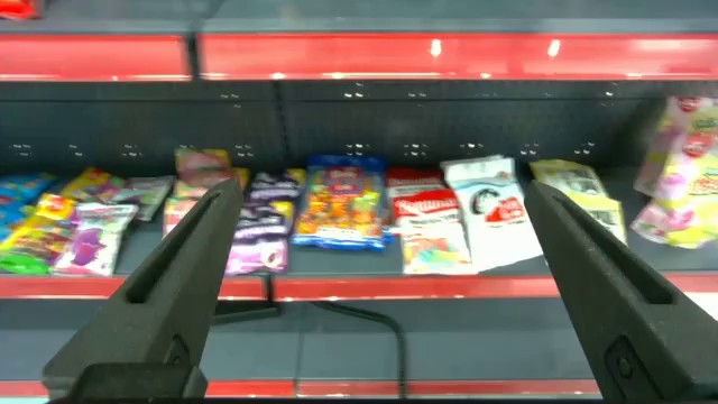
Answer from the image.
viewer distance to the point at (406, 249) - 0.648 m
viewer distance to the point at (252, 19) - 0.349 m
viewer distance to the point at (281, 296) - 0.627 m
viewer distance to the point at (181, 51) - 0.342 m
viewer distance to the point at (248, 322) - 0.968 m
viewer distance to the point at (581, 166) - 0.804 m
